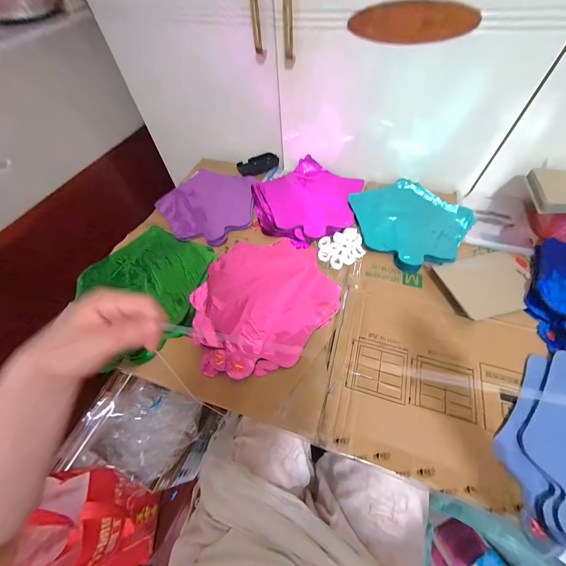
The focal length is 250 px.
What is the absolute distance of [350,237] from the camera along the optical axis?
1.671ft

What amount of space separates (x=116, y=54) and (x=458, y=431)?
1.12m

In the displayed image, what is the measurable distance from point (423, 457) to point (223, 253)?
45.3cm

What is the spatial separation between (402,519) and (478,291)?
375 mm

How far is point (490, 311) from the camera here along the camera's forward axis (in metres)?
0.41

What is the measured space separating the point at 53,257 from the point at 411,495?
1.07 meters

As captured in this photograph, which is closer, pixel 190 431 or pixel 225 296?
pixel 225 296

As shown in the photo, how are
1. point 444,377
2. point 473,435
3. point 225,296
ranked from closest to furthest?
1. point 473,435
2. point 444,377
3. point 225,296

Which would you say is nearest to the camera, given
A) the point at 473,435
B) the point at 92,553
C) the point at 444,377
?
the point at 473,435

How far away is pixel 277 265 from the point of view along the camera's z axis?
48.0 centimetres

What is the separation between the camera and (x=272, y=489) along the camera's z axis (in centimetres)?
40.0

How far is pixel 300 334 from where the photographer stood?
1.316 feet

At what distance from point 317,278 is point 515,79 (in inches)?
19.46

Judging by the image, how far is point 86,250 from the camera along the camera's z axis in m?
0.86

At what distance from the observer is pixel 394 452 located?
319 millimetres

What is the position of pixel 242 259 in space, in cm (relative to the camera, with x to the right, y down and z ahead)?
(-8.0, -4.6, 49.5)

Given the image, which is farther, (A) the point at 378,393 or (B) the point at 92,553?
(B) the point at 92,553

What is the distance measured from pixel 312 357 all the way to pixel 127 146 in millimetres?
972

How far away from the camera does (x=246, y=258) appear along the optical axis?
0.50 meters

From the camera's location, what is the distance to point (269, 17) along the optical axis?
0.47m

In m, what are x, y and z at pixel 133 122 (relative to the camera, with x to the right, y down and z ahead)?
(-0.697, -0.748, 1.169)

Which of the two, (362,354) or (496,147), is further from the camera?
(496,147)

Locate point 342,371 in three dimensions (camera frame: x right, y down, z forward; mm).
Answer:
(89, 132, 375)
